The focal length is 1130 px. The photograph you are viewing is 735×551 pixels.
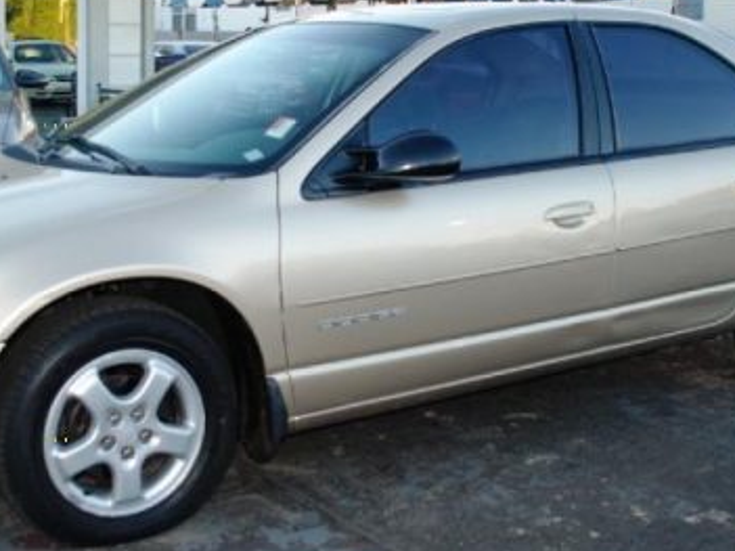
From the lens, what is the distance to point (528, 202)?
3.88 m

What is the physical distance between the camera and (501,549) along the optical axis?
11.2 feet

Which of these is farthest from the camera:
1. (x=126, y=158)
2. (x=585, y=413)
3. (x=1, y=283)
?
(x=585, y=413)

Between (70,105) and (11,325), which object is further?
(70,105)

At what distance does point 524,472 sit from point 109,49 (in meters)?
10.6

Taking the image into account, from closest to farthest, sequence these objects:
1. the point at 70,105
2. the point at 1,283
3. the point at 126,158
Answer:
the point at 1,283
the point at 126,158
the point at 70,105

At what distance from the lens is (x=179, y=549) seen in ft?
11.0

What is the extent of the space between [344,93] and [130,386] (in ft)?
3.84

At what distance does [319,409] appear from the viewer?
3586 millimetres

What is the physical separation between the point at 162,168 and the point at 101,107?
1.01m

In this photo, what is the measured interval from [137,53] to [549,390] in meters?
9.99

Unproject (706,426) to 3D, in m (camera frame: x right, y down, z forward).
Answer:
(1.30, 0.57, 4.49)

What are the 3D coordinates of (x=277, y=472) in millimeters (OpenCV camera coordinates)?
(-312, 675, 3936)

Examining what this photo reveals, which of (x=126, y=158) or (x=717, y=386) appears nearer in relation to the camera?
(x=126, y=158)

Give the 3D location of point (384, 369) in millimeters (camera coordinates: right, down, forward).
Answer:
(52, 300, 3664)

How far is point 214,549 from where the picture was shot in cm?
335

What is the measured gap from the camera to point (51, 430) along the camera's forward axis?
314 centimetres

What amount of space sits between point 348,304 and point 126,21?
10.8m

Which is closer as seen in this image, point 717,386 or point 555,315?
point 555,315

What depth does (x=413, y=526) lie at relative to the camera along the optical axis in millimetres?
3541

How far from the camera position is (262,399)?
3.49m

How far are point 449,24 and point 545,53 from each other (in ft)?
1.36

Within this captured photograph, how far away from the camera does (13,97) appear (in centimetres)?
708
